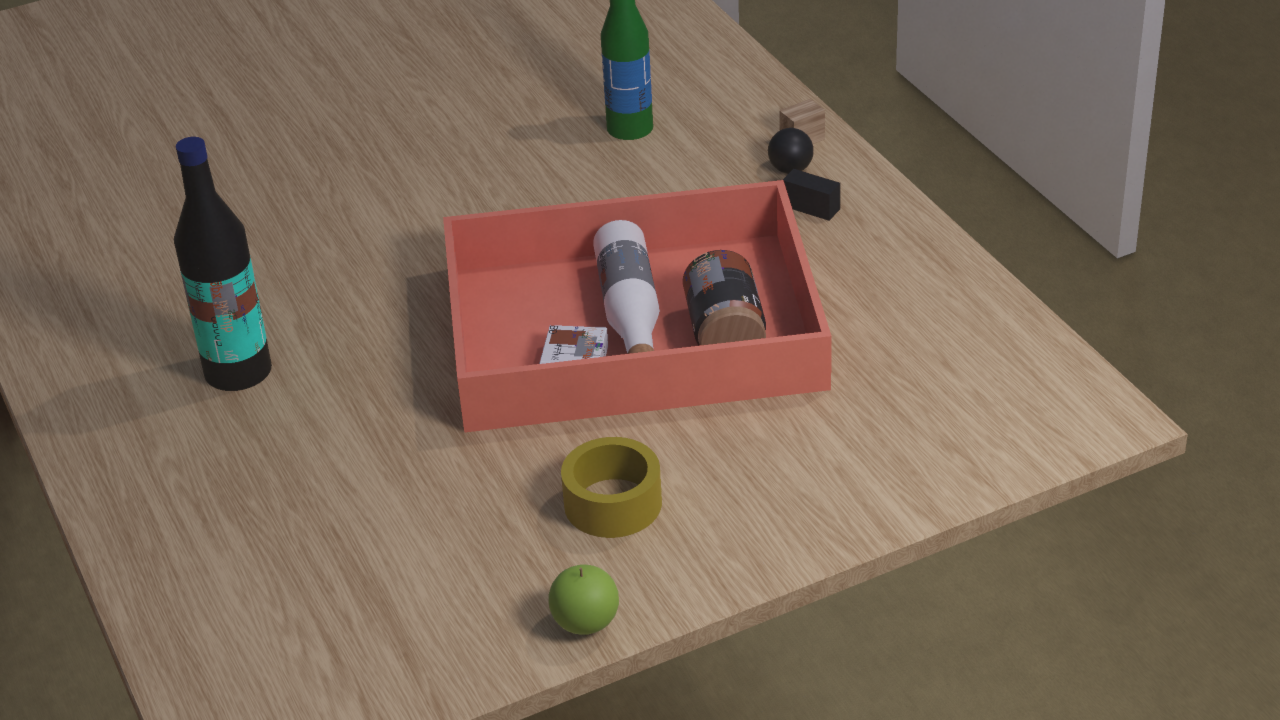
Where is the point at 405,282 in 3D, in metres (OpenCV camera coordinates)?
(-0.276, -0.091, 2.546)

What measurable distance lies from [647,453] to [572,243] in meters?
0.416

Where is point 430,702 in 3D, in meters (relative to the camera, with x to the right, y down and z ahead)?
(-0.196, 0.321, 2.030)

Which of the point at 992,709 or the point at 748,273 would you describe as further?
the point at 992,709

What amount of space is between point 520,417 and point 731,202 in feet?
1.323

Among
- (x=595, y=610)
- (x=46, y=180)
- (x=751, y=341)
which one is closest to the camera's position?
(x=595, y=610)

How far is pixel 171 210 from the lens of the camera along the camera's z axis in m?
2.687

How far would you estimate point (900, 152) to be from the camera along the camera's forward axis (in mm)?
4261

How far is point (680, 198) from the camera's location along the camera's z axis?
2.529m

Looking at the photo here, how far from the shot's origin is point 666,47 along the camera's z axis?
2.934m

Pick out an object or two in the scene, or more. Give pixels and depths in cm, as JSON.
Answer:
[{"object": "block", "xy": [813, 194], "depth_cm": 259.2}, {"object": "ball", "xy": [790, 150], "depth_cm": 264.4}]

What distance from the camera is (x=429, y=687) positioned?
80.49 inches

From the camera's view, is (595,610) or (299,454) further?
(299,454)

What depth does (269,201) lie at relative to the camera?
8.832ft

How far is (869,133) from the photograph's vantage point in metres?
4.319

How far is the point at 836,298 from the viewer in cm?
248.2

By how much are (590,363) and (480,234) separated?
30.9 centimetres

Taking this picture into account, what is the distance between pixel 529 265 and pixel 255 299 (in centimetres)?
35.1
